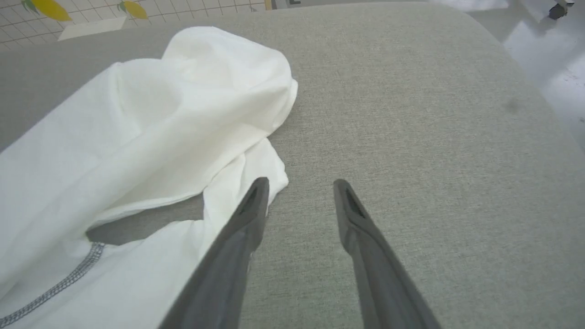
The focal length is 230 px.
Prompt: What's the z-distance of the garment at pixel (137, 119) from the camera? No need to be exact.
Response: Approx. 6 inches.

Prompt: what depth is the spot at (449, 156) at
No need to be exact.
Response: Approx. 8 inches.

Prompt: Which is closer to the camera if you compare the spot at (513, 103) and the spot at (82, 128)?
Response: The spot at (82, 128).

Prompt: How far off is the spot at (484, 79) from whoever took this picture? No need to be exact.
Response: Approx. 9 inches.

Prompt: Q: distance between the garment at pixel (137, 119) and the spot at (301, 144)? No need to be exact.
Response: Approx. 5 inches.

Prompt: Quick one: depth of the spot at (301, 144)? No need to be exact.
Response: Approx. 8 inches.

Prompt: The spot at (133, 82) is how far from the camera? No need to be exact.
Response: Approx. 6 inches.

